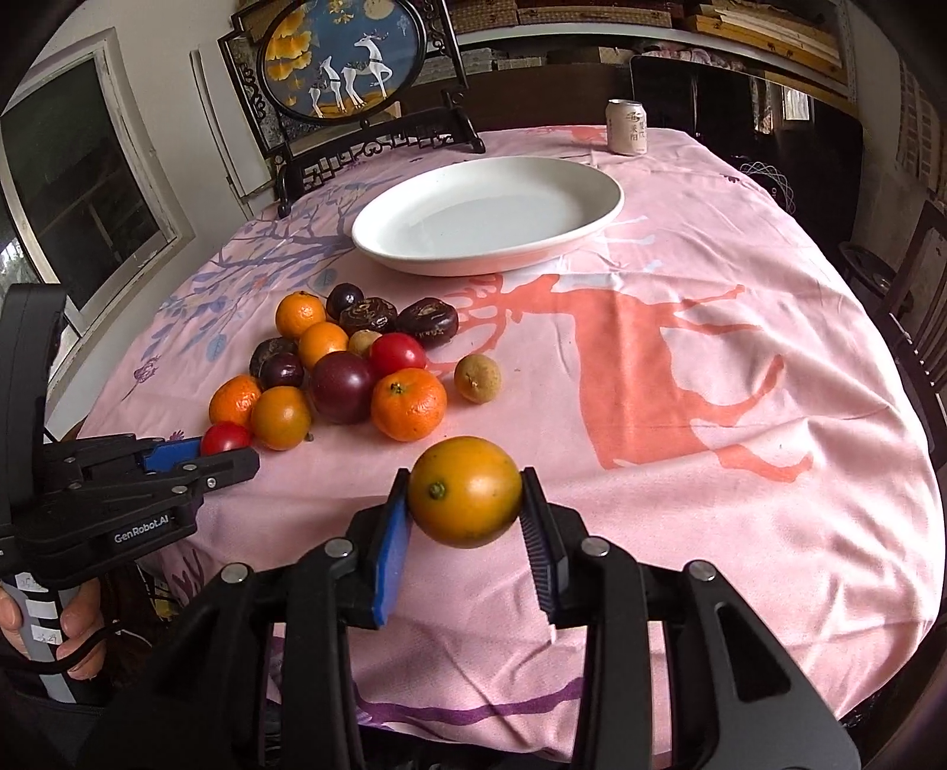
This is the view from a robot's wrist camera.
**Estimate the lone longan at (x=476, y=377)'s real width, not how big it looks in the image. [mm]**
It measures about 25 millimeters.

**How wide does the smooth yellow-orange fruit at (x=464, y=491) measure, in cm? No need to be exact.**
I'd say 3 centimeters.

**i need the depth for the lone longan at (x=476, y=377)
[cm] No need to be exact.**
Roughly 18 centimeters from the viewpoint.

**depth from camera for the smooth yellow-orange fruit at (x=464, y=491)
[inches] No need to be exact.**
Close to 4 inches.

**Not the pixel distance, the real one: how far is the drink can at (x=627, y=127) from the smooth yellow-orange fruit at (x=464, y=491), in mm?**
About 565 millimeters.

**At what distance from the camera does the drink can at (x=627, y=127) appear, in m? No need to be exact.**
Close to 0.40 meters.

